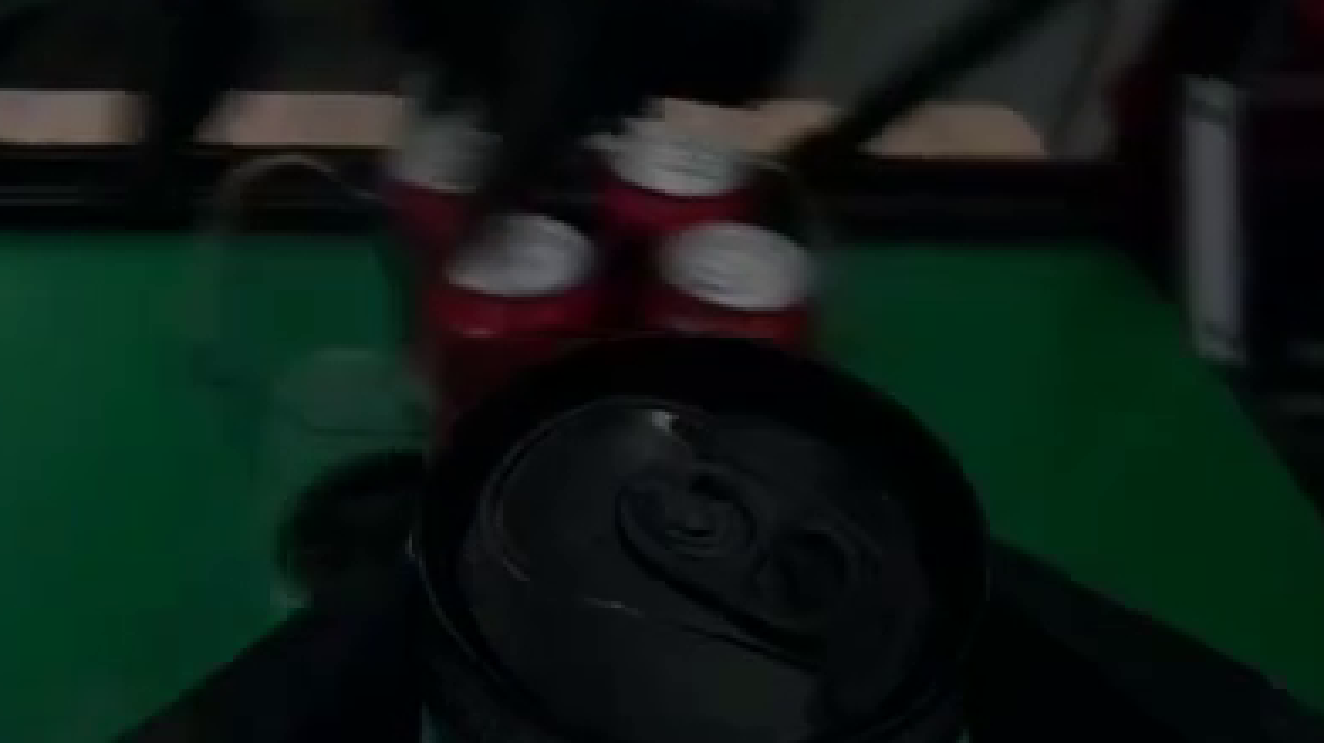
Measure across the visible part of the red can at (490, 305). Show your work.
True size ≈ 6.8 cm
Edges: (432, 340), (589, 247)
Size in the image = √((589 − 432)² + (340 − 247)²) = 182 px
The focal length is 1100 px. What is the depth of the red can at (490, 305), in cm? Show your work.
Depth = focal length × true size / size in the image = 1100 × 6.8 / 182 = 41.1 cm
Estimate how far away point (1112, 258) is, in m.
0.644
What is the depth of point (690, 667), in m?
0.094
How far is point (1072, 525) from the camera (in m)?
0.480
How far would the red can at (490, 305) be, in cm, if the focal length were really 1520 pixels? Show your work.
Depth = focal length × true size / size in the image = 1520 × 6.8 / 182 = 56.8 cm
